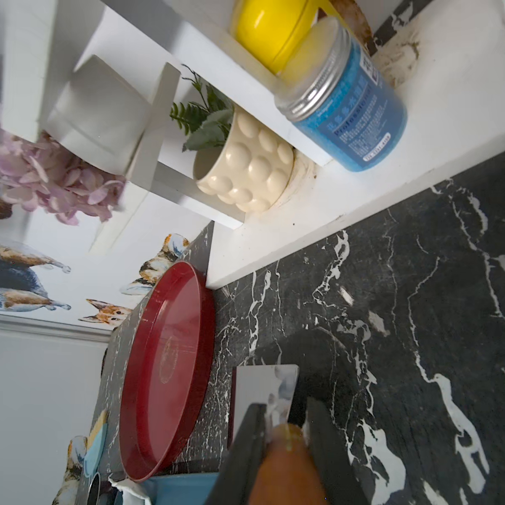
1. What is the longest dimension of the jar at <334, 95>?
Approximately 3.8 in
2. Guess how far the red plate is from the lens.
Approximately 19.1 in
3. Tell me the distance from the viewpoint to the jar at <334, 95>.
Approximately 7.2 in
